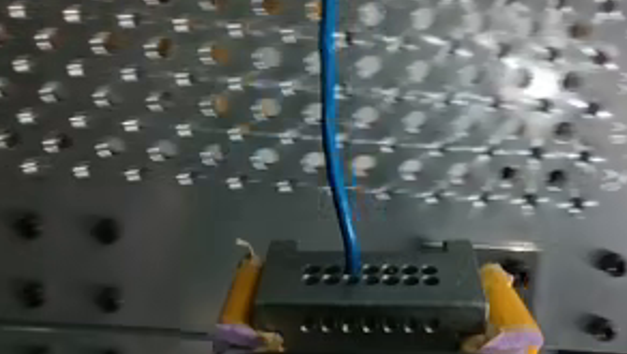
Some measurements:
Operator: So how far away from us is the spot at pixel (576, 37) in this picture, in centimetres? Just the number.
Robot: 24.8
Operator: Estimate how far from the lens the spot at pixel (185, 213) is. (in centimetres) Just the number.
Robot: 26.8
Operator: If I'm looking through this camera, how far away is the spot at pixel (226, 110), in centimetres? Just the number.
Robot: 25.8
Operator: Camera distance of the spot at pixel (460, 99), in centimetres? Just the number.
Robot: 25.5
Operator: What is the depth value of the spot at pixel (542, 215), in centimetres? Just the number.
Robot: 26.6
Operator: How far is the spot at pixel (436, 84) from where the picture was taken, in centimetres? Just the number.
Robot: 25.4
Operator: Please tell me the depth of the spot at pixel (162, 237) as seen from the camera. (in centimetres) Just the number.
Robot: 27.1
